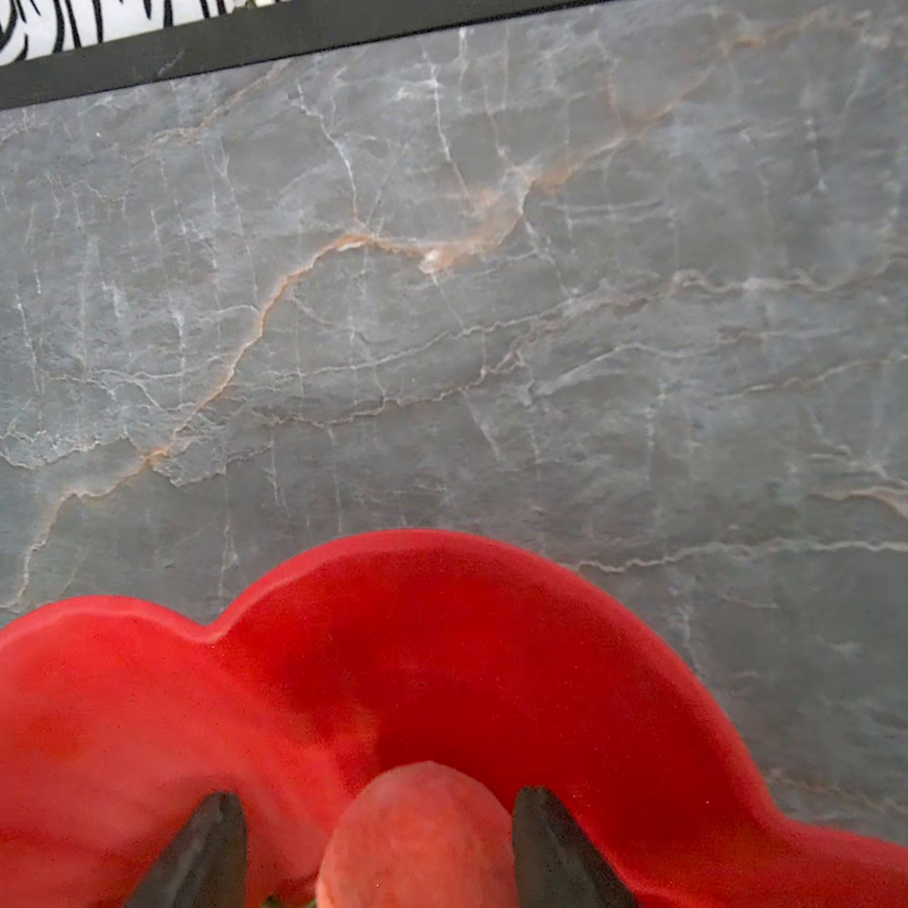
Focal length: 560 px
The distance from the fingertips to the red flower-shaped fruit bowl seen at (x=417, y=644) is 1.1 inches.
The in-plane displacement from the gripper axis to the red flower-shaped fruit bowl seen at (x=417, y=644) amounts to 0.3 inches to the right and 0.8 inches up.
